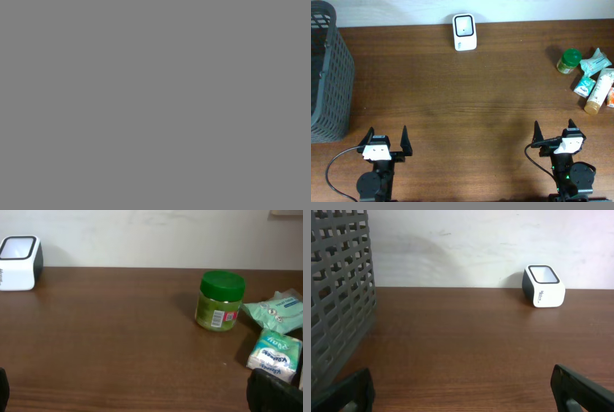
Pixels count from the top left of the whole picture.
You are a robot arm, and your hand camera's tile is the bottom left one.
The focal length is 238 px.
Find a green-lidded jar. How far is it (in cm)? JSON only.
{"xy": [219, 301], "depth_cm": 36.1}
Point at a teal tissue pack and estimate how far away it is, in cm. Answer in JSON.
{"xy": [274, 354], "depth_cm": 30.7}
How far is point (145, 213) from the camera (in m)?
0.568
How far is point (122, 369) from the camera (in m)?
0.325
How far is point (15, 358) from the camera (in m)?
0.343
